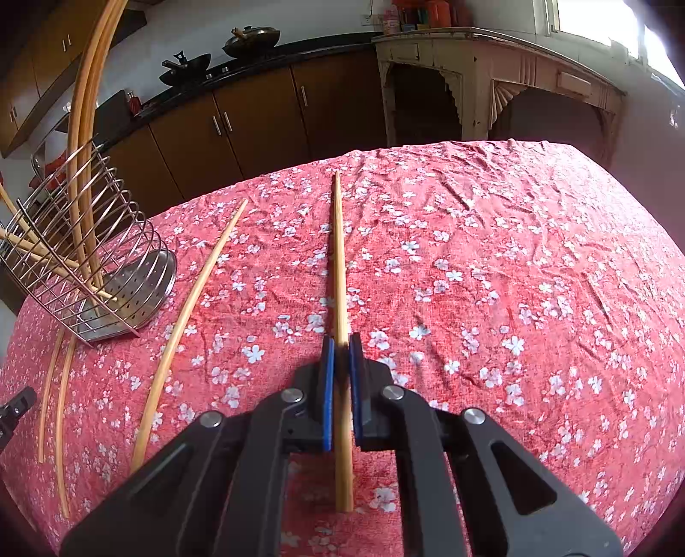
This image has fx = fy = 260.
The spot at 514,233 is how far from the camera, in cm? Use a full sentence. The camera is separated from the spot at 514,233 by 17.0 cm.
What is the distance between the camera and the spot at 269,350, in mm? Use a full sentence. From the viewpoint of this photo, the spot at 269,350 is 137 mm away.
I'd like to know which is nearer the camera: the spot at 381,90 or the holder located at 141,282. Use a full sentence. Comparing the spot at 381,90 with the holder located at 141,282, the nearer to the camera is the holder located at 141,282.
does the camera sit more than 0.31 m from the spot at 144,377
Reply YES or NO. NO
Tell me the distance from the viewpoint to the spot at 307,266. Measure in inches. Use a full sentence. From the viewpoint of this photo, the spot at 307,266 is 6.8 in away.
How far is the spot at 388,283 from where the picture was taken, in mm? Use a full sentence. The distance between the lens and the spot at 388,283 is 156 mm.
